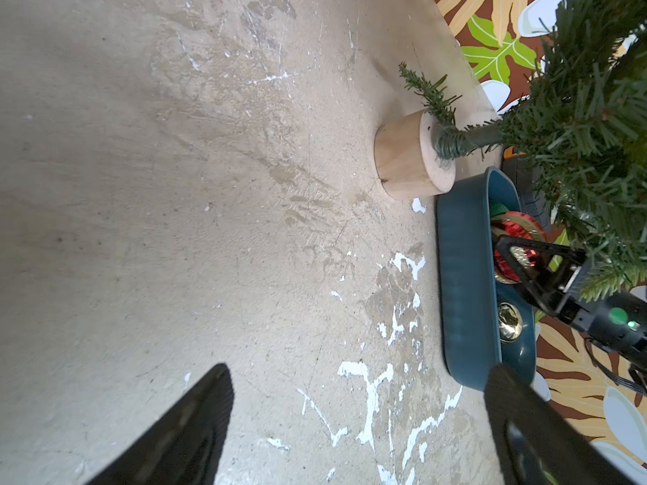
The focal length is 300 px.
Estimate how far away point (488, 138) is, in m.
0.252
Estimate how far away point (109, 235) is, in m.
0.128
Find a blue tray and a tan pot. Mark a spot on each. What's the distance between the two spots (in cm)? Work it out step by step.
Blue tray: pixel (476, 350), depth ≈ 30.8 cm
Tan pot: pixel (412, 172), depth ≈ 26.8 cm
Offset across the image ≈ 17.9 cm
Depth offset = 30.8 - 26.8 = 4.0 cm
Straight-line distance = √(offset across the image² + depth offset²) = √(17.9² + 4.0²) = 18.3 cm
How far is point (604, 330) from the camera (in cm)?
29.6
